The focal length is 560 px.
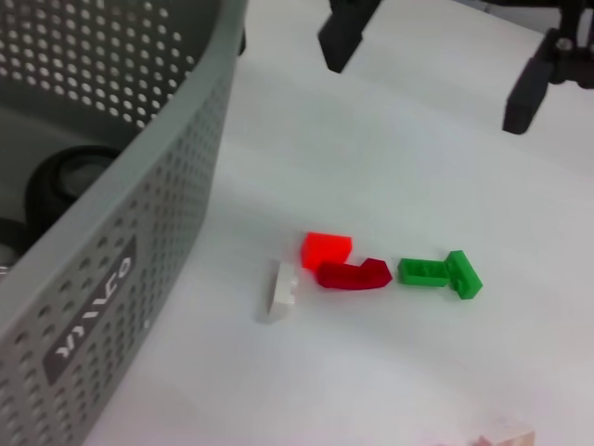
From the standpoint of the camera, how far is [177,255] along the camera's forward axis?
303mm

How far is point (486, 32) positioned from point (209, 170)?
50.2 cm

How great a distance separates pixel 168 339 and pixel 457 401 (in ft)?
0.548

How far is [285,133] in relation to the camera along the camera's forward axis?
18.11 inches

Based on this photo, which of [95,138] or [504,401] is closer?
[504,401]

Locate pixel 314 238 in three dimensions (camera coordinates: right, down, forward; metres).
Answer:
(0.015, 0.007, 0.368)

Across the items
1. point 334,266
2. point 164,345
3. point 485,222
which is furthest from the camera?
point 485,222

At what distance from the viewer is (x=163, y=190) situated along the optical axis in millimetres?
229

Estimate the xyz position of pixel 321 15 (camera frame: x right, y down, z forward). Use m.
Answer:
(0.033, -0.229, 0.615)

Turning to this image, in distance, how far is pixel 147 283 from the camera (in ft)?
0.842

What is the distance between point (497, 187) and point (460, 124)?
0.084 meters

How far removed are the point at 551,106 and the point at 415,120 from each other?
0.576 ft

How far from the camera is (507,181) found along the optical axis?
48.3cm

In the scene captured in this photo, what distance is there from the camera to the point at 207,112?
259 millimetres

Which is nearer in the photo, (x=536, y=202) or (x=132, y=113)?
(x=132, y=113)

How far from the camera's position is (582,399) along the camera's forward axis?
0.346m

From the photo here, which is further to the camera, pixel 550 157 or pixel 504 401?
pixel 550 157

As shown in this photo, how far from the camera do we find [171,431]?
27.8 centimetres

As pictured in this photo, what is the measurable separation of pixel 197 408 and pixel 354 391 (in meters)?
0.087

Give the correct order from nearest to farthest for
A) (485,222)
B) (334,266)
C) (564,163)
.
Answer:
(334,266) < (485,222) < (564,163)

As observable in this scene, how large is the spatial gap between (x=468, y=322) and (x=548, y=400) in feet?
0.208

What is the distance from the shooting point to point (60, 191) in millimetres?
298

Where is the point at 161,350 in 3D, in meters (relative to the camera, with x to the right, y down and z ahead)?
(-0.070, 0.067, 0.306)
